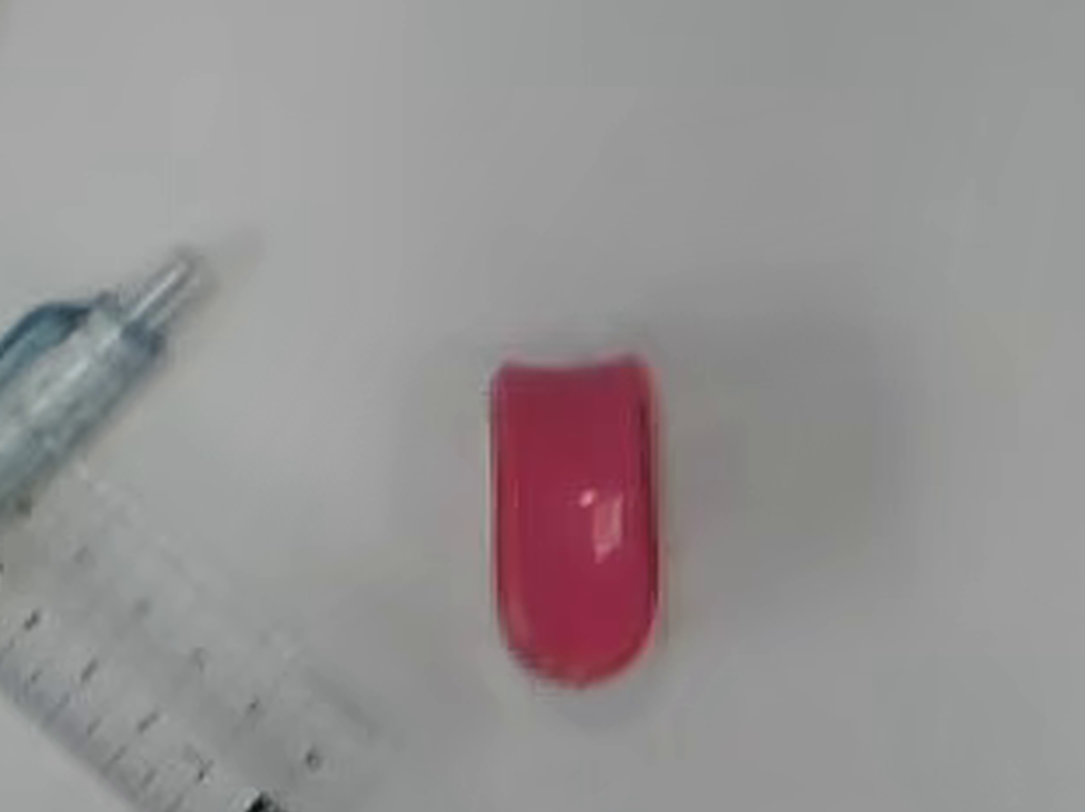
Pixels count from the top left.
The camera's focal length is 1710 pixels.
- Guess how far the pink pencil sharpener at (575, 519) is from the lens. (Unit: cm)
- Approximately 19.6 centimeters
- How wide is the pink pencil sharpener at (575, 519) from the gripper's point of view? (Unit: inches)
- Approximately 0.8 inches
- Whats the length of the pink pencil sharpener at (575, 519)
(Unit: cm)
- Approximately 3.8 centimeters
